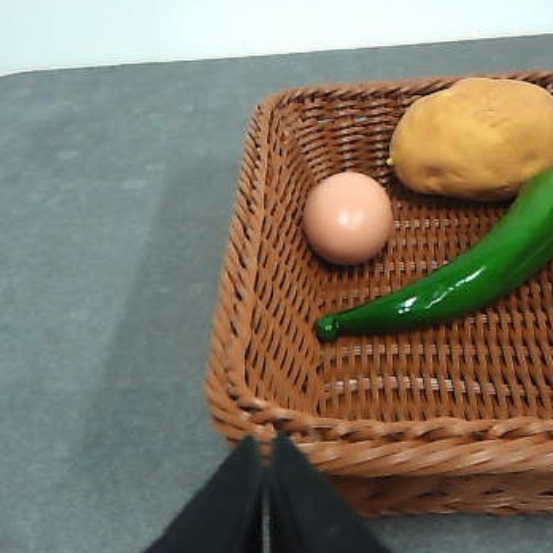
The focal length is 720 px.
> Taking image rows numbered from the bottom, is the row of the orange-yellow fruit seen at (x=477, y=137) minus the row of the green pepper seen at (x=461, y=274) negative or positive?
positive
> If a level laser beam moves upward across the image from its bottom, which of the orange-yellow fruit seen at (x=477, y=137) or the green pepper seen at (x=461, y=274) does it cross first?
the green pepper
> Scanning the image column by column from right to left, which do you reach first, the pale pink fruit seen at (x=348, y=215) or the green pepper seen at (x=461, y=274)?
the green pepper
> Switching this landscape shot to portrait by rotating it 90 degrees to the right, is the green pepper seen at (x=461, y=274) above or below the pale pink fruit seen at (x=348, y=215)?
below
